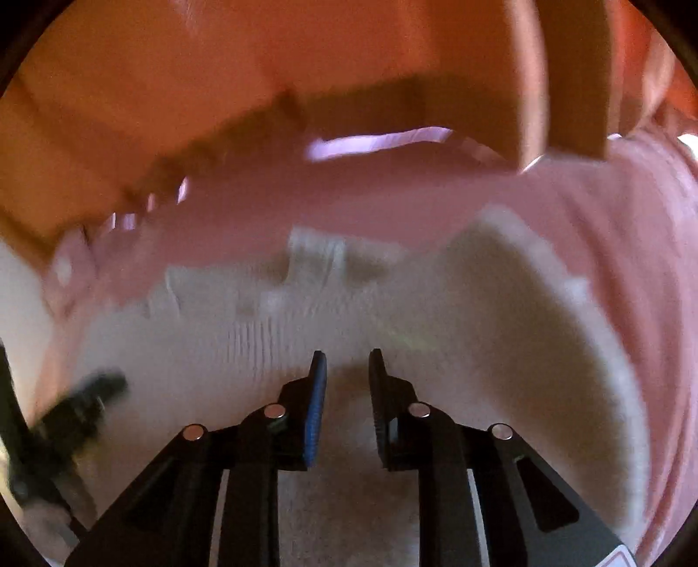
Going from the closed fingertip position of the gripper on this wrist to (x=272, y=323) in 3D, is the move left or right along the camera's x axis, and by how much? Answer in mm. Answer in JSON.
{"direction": "left", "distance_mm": 51}

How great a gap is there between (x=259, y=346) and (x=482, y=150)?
264 mm

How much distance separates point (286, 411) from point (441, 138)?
0.954 ft

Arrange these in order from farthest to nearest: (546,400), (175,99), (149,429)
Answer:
(175,99)
(149,429)
(546,400)

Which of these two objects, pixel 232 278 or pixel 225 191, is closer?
pixel 232 278

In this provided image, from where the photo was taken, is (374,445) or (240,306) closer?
(374,445)

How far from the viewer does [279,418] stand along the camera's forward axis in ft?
0.251

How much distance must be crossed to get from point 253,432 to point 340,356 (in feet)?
0.265

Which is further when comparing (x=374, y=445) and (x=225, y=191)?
(x=225, y=191)

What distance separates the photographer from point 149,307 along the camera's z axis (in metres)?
0.219

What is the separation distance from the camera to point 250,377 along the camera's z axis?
0.503 feet

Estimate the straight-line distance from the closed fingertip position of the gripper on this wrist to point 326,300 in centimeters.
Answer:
5.2

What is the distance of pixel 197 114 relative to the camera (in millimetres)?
244

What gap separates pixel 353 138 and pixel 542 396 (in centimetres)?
30.6

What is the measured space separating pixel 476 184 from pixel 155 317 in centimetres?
31.8

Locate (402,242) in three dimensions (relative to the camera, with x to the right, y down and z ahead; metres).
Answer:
(0.037, -0.034, 0.182)

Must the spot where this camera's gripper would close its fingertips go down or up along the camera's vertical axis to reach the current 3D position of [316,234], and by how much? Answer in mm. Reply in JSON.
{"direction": "up", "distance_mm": 80}

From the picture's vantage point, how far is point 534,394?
10.3 cm

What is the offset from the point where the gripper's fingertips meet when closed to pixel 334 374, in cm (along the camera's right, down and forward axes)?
(-0.9, 0.9, 1.2)

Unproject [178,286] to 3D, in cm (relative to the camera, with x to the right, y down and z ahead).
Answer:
(-16.2, -0.5, 21.9)

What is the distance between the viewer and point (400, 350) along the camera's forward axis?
138mm

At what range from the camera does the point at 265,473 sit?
54 millimetres

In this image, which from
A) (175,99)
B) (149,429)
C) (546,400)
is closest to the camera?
(546,400)

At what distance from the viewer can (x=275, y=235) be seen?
0.219 m

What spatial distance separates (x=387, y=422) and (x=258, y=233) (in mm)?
203

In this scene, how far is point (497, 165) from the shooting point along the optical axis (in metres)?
0.205

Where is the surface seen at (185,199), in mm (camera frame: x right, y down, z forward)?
(-244, -137, 329)
